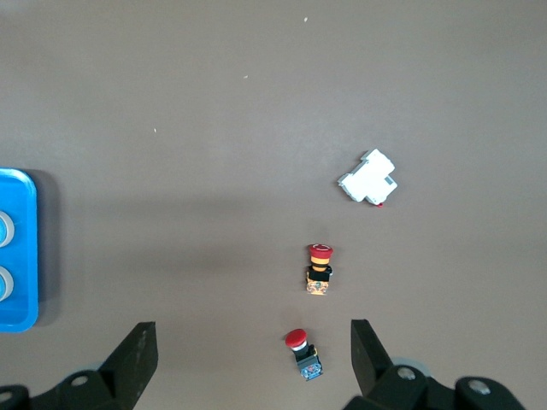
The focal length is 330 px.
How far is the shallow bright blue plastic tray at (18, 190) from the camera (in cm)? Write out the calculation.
True size ≈ 25.6 cm
Opposite edges: (19, 171), (19, 331)
Apparent size = 331 − 171 = 160 px
Distance = focal length × true size / apparent size = 330 × 25.6 / 160 = 52.8 cm
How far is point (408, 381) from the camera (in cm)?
10.0
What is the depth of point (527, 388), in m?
0.579
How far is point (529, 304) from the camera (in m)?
0.562
